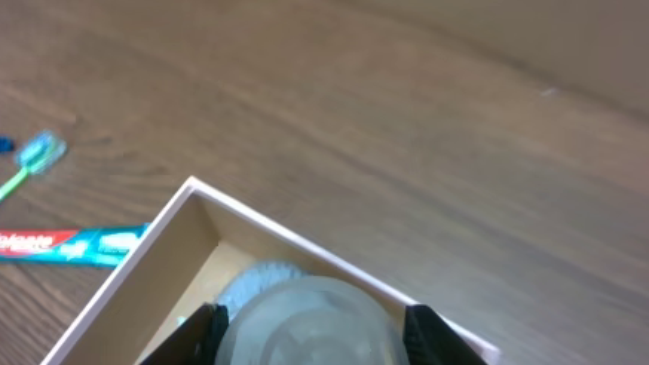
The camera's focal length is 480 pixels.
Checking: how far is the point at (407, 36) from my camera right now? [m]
0.465m
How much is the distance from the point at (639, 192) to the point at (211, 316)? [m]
0.403m
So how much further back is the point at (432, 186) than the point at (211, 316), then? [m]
0.303m
